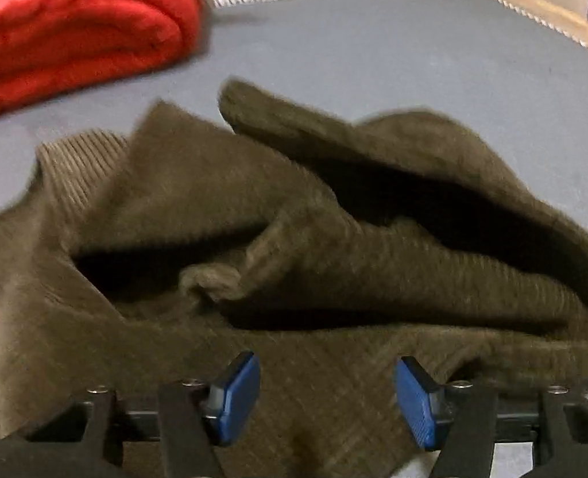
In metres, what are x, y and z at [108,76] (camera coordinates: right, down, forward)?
(-0.360, -0.315, 0.737)

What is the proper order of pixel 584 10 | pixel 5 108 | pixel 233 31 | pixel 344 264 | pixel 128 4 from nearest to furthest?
pixel 344 264 < pixel 128 4 < pixel 5 108 < pixel 233 31 < pixel 584 10

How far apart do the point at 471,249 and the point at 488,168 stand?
5.6 centimetres

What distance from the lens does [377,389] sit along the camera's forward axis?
21.6 cm

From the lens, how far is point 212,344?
239 millimetres

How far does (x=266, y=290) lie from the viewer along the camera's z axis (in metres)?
0.24

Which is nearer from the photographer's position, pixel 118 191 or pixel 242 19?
pixel 118 191

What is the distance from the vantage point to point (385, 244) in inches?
8.81

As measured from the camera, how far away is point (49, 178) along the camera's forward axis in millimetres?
353

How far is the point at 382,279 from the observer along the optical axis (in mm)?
223

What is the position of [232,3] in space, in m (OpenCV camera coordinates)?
(-0.195, -0.710, 1.153)

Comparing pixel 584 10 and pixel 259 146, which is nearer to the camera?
pixel 259 146

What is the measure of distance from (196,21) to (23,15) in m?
0.34

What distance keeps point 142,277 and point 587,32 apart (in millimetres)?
1041

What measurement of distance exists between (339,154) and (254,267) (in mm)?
108

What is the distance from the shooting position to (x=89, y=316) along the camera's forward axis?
0.751ft

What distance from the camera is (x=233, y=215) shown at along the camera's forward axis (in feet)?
0.95

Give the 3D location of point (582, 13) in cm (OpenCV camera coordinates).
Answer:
(92.7, -77.7, 104.9)

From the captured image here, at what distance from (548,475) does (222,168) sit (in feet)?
0.96

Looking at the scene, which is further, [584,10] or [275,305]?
[584,10]

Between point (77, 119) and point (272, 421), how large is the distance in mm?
625

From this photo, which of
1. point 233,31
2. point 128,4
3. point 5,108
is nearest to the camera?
point 128,4

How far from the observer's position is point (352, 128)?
28.6 cm
